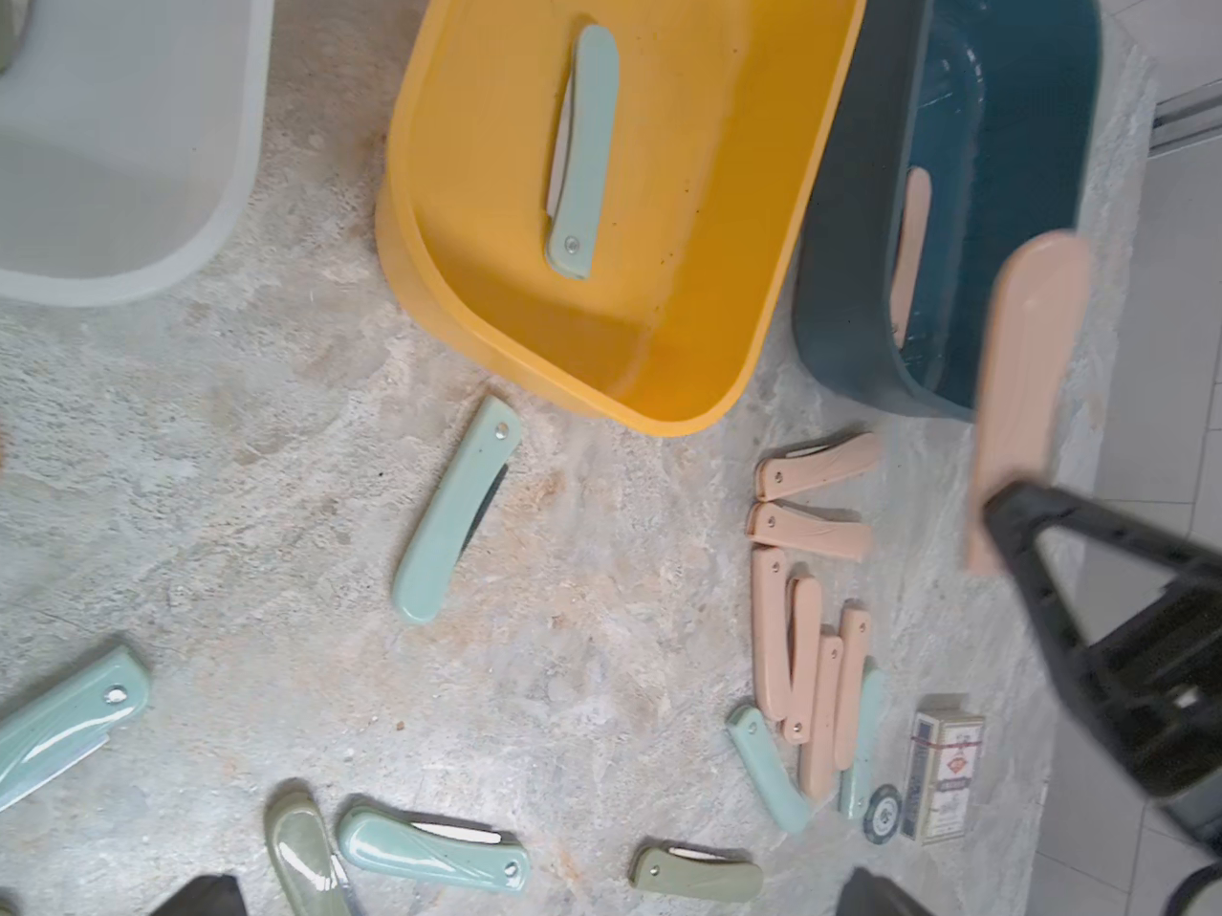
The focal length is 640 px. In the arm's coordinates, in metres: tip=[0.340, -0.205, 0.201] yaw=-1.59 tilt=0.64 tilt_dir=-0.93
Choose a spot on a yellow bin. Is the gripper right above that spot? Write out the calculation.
Yellow bin: at (731, 14)
Where the gripper would land: (309, 626)
Error right in the picture ≈ 0.203 m
Error up in the picture ≈ 0.264 m
Picture right, in the arm's axes = (cos(yaw), sin(yaw)) = (cos(-1.59), sin(-1.59)) = (-0.019, -1.000)
Picture up, in the arm's axes = (-sin(yaw), cos(yaw)) = (1.000, -0.019)
Move = error right * picture right + error up * picture up = 0.203 * (-0.019, -1.000) + 0.264 * (1.000, -0.019) = (0.260, -0.208) m
Goal = tip + move = (0.340, -0.205) + (0.260, -0.208) = (0.600, -0.413) m
Length of the move = sqrt(0.260^2 + (-0.208)^2) = 0.333 m
Lined up (within 0.02 m)? 0.333 >= 0.02, so no
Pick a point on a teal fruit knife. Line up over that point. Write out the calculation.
Teal fruit knife: at (49, 735)
Where the gripper would land: (309, 626)
Error right in the picture ≈ -0.085 m
Error up in the picture ≈ -0.023 m
Picture right, in the arm's axes = (cos(yaw), sin(yaw)) = (cos(-1.59), sin(-1.59)) = (-0.019, -1.000)
Picture up, in the arm's axes = (-sin(yaw), cos(yaw)) = (1.000, -0.019)
Move = error right * picture right + error up * picture up = -0.085 * (-0.019, -1.000) + (-0.023) * (1.000, -0.019) = (-0.021, 0.085) m
Goal = tip + move = (0.340, -0.205) + (-0.021, 0.085) = (0.319, -0.120) m
Length of the move = sqrt((-0.021)^2 + 0.085^2) = 0.088 m
Lined up to begin with (within 0.02 m)? 0.088 >= 0.02, so no
